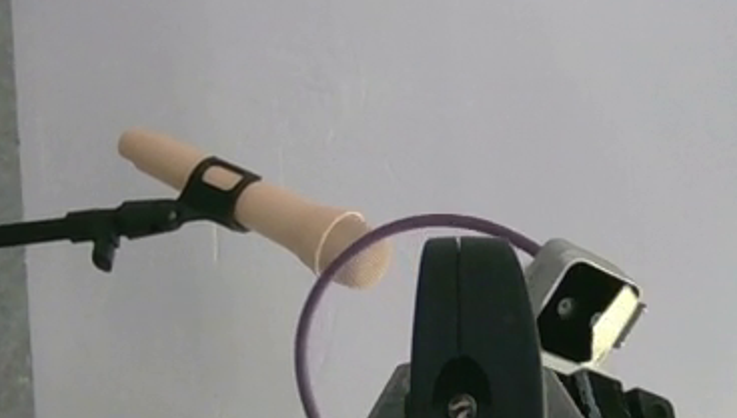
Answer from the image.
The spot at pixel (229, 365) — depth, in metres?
0.866 m
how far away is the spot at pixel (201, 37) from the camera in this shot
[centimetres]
92.7 cm
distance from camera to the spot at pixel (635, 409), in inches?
12.4 in
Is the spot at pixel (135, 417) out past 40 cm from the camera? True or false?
true
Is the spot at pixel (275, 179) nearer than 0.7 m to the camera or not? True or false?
false
